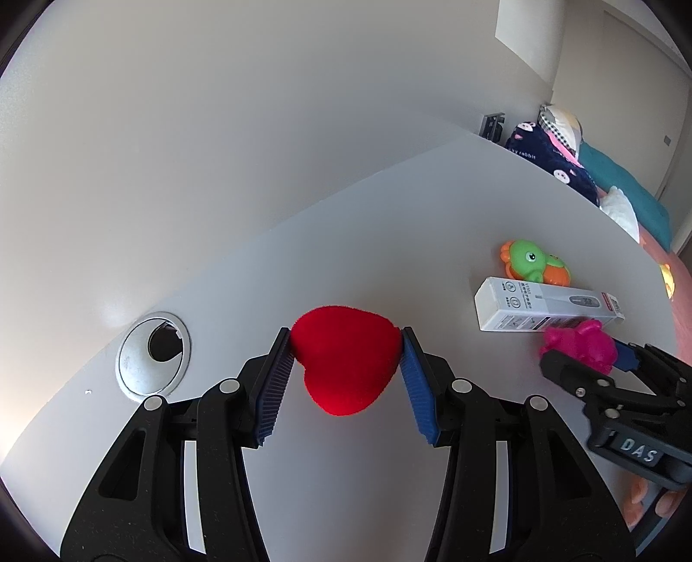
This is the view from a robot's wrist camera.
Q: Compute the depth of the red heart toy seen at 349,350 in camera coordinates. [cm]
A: 10
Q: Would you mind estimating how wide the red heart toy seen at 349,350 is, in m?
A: 0.04
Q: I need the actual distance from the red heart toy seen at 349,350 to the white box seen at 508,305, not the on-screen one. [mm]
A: 108
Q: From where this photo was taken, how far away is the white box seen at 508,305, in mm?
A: 143
